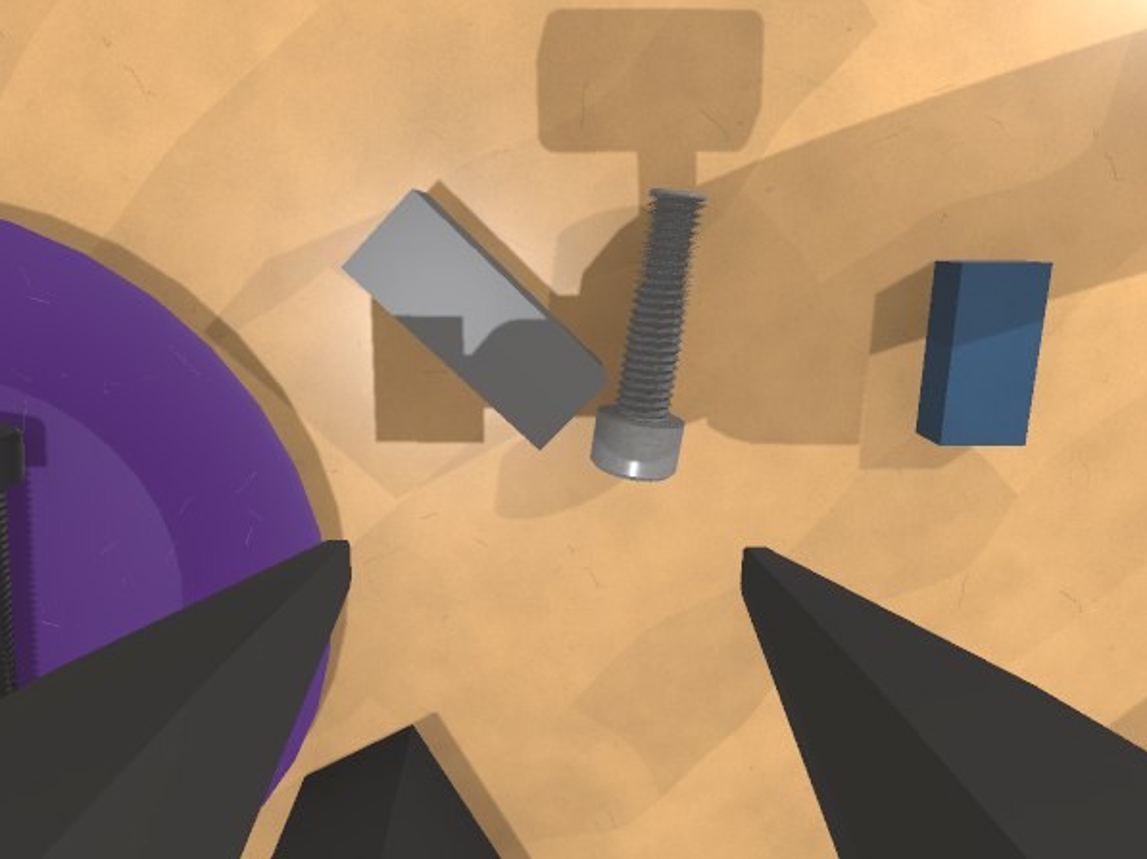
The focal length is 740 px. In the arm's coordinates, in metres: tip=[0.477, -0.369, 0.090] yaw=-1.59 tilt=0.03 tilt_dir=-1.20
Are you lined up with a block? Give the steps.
Block: pixel (477, 318)
Spot straight below the gripper: (540, 438)
Offset right in the picture: about -0.017 m
Offset up in the picture: about 0.039 m
Picture right, in the arm's axes = (cos(yaw), sin(yaw)) = (cos(-1.59), sin(-1.59)) = (-0.019, -1.000)
Picture up, in the arm's axes = (-sin(yaw), cos(yaw)) = (1.000, -0.019)
Move = offset right * picture right + offset up * picture up = -0.017 * (-0.019, -1.000) + 0.039 * (1.000, -0.019) = (0.039, 0.016) m
Target = tip + move = (0.477, -0.369) + (0.039, 0.016) = (0.516, -0.353) m
Length of the move = sqrt(0.039^2 + 0.016^2) = 0.042 m
Lined up (within 0.02 m)? 0.042 >= 0.02, so no
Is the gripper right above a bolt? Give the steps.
Bolt: pixel (652, 346)
Spot straight below the gripper: (540, 438)
Offset right in the picture: about 0.029 m
Offset up in the picture: about 0.031 m
Picture right, in the arm's axes = (cos(yaw), sin(yaw)) = (cos(-1.59), sin(-1.59)) = (-0.019, -1.000)
Picture up, in the arm's axes = (-sin(yaw), cos(yaw)) = (1.000, -0.019)
Move = offset right * picture right + offset up * picture up = 0.029 * (-0.019, -1.000) + 0.031 * (1.000, -0.019) = (0.030, -0.030) m
Target = tip + move = (0.477, -0.369) + (0.030, -0.030) = (0.507, -0.399) m
Length of the move = sqrt(0.030^2 + (-0.030)^2) = 0.042 m
Lined up (within 0.02 m)? 0.042 >= 0.02, so no
